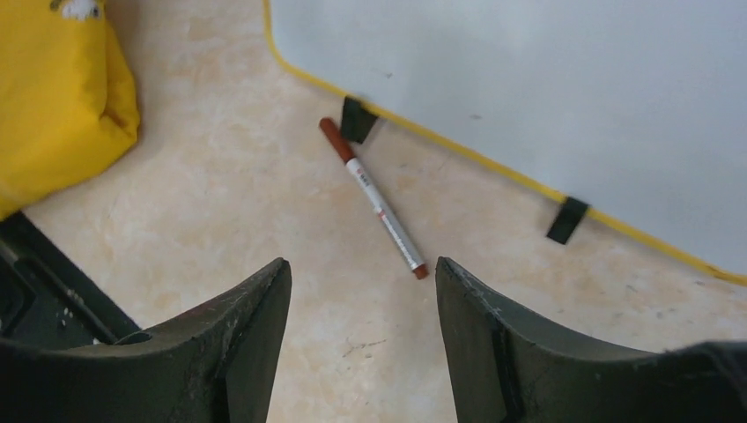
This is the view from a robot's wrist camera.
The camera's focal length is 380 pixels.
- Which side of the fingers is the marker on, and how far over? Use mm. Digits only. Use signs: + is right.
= 11
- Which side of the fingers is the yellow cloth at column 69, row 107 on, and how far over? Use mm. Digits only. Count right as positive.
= -245
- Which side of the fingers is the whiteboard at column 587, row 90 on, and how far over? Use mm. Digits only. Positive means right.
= 111
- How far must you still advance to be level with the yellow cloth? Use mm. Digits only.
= 185
